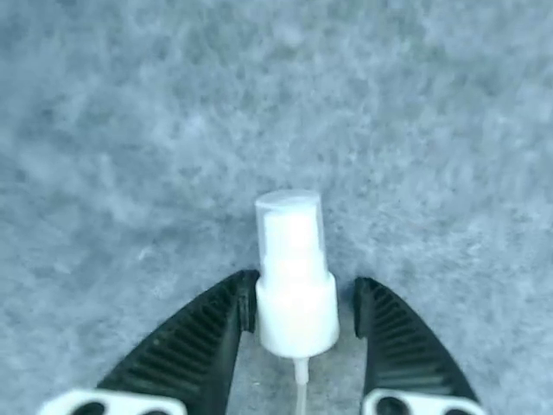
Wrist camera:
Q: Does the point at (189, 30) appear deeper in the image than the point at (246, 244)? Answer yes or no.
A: No.
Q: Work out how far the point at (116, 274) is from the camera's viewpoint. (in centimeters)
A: About 12.0 cm.
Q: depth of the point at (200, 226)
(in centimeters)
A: The camera is 11.3 cm from the point at (200, 226).
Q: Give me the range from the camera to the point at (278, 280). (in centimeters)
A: The camera is 10.1 cm from the point at (278, 280).
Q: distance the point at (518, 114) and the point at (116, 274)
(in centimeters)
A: approx 12.1 cm
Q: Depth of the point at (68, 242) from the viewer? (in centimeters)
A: Depth: 11.7 cm.
